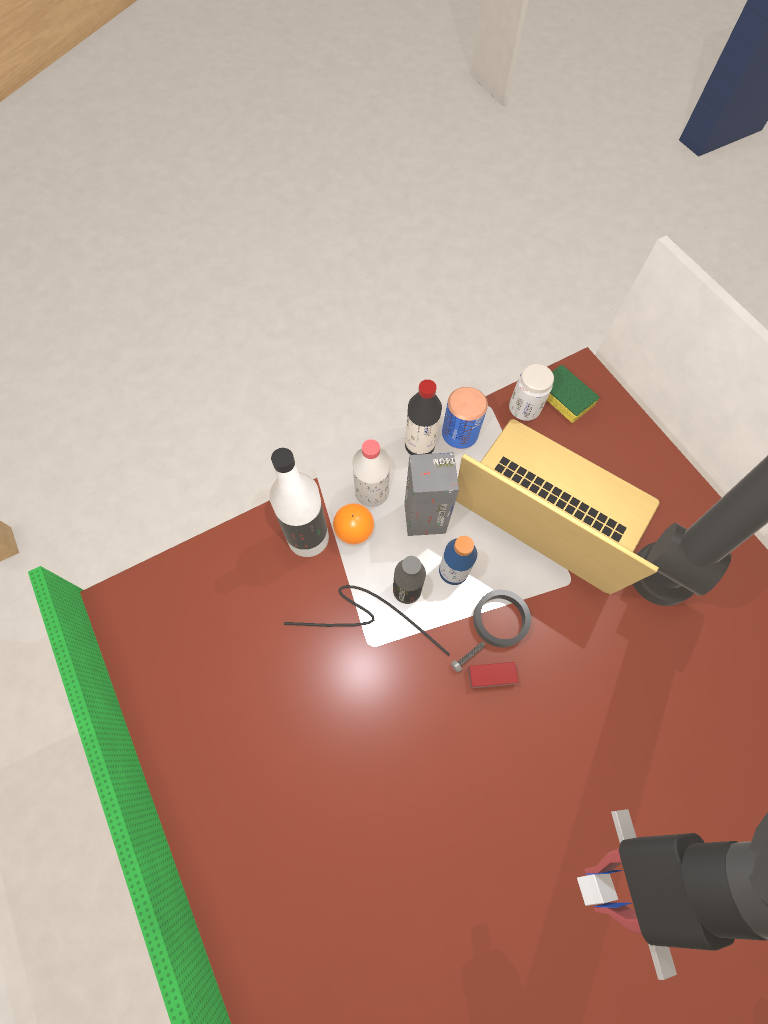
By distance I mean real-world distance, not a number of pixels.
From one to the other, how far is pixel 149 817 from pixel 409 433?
744mm

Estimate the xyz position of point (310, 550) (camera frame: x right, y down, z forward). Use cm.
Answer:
(-13.0, 6.8, 97.1)

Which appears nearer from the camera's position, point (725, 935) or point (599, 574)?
point (725, 935)

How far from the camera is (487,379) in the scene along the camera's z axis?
89.83 inches

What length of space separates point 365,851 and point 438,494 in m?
0.55

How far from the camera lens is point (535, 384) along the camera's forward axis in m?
1.03

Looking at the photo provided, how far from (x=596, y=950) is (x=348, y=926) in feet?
1.15

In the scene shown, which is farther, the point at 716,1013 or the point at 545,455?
the point at 545,455

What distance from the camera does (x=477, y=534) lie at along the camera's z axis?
1.02m

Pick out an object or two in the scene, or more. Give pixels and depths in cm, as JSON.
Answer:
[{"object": "laptop", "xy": [567, 492], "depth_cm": 104.3}]

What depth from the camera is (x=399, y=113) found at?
9.808 ft

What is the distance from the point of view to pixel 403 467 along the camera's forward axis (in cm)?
107.5

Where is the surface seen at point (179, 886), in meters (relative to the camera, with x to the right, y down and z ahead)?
(-0.292, 0.536, 0.785)

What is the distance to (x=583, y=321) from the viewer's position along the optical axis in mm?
2412

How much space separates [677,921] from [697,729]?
1.629ft

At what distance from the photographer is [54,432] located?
2159mm

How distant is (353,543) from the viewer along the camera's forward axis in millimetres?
975

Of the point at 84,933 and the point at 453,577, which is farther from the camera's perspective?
the point at 84,933
